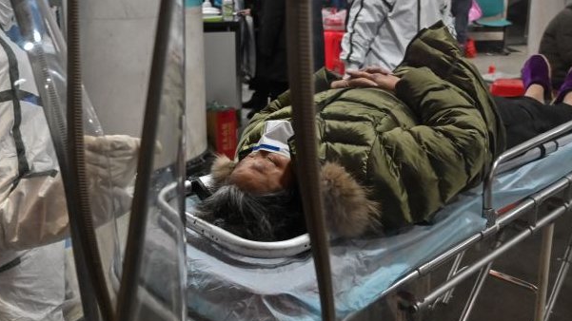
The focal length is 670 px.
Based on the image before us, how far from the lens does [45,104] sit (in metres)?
0.92

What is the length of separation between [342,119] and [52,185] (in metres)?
0.80

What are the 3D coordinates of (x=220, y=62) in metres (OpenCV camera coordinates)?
(-0.46, -0.70, 4.73)

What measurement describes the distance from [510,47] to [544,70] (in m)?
4.27

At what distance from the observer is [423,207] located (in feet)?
5.80

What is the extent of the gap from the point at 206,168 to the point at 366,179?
558 mm

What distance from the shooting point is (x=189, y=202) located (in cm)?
188

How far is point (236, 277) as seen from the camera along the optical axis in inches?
59.9

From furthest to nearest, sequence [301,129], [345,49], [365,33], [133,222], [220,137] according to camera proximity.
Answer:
[220,137] → [365,33] → [345,49] → [133,222] → [301,129]

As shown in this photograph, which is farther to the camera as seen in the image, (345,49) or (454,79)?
(345,49)

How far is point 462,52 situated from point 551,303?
3.31ft

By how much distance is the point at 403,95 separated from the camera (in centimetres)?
226

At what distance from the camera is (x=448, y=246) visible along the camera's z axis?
1.78m

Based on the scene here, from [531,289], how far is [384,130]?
1045 millimetres

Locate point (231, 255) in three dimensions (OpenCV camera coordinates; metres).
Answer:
(-0.13, 0.23, 1.61)

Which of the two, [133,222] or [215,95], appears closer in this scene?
[133,222]

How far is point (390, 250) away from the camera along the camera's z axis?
1.68m

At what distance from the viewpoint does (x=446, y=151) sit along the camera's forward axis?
1.88 meters

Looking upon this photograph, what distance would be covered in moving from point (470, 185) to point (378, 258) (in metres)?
0.50

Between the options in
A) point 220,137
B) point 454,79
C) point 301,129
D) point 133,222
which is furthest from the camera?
point 220,137

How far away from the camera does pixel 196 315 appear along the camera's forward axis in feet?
5.01

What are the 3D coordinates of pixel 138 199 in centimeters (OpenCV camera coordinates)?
(-15, 4, 68)

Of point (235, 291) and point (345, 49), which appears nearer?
point (235, 291)
